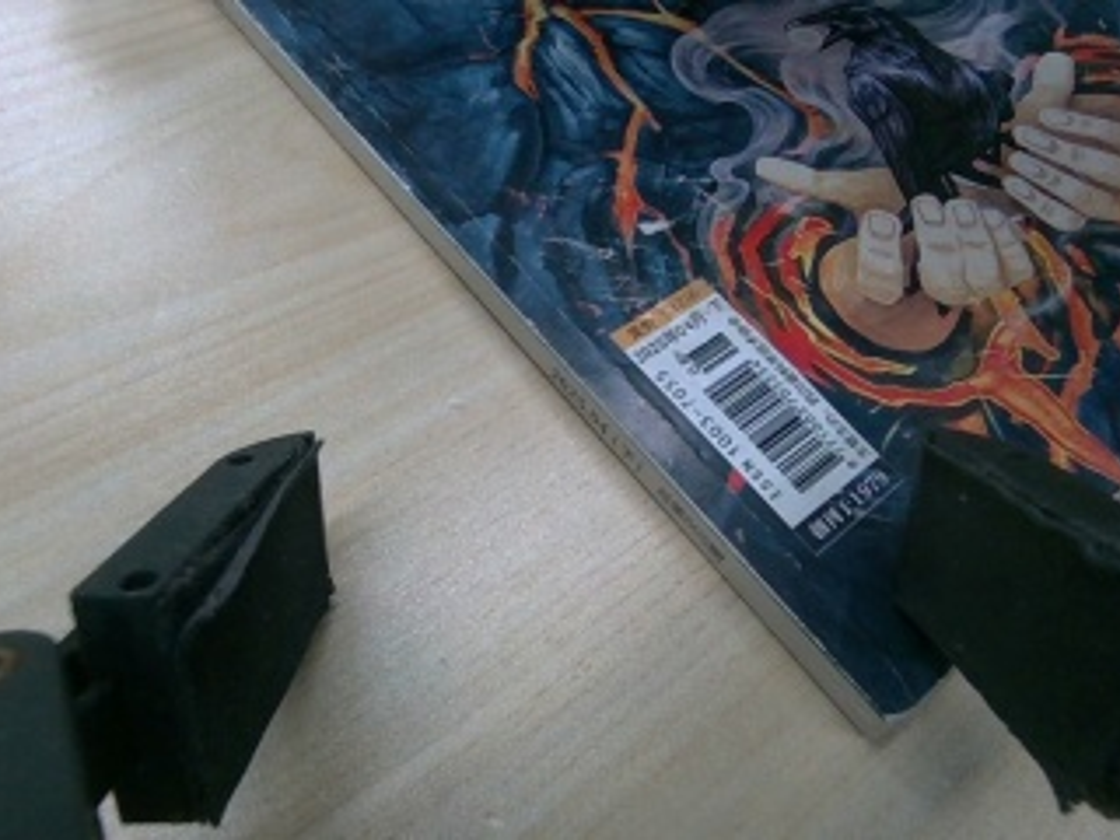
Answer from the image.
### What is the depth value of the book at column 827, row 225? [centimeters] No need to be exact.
Approximately 13 cm.

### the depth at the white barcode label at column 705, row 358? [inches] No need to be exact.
Looks like 5 in.

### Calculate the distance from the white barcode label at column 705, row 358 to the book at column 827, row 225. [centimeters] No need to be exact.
It's about 4 cm.

